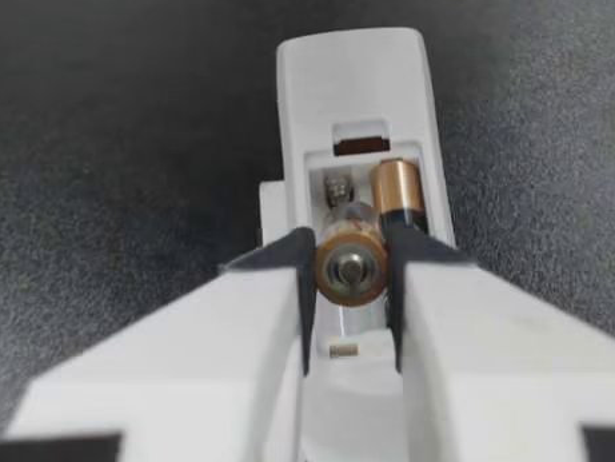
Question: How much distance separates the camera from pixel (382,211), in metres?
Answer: 0.225

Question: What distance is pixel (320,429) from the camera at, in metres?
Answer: 0.199

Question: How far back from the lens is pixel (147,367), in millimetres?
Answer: 72

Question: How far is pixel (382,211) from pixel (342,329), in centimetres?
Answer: 3.8

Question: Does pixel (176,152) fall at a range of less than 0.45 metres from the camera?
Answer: Yes

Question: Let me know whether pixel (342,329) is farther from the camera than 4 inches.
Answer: Yes

